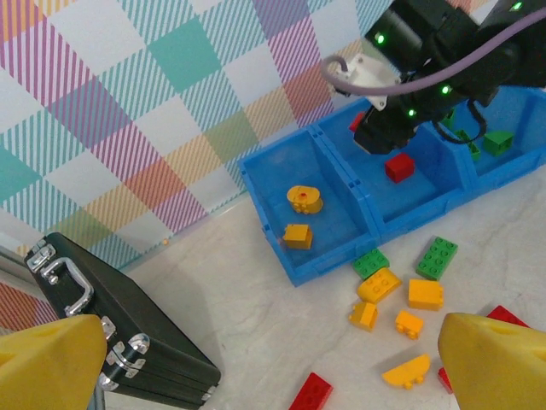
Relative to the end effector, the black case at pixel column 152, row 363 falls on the left.
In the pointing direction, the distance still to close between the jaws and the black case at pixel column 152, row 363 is 188 mm.
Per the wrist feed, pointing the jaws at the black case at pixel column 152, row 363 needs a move down.
